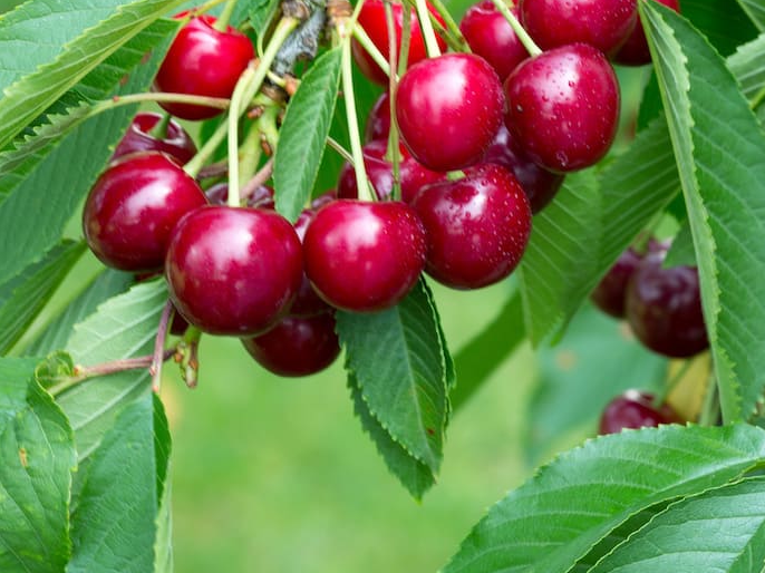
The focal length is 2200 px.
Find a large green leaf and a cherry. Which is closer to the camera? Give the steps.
Large green leaf: at (729, 211), depth ≈ 40.6 cm
Cherry: at (233, 269), depth ≈ 35.9 cm
Depths: 35.9 < 40.6
Answer: cherry
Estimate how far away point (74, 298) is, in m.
0.42
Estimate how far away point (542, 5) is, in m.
0.39
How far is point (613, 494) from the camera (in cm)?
37.5
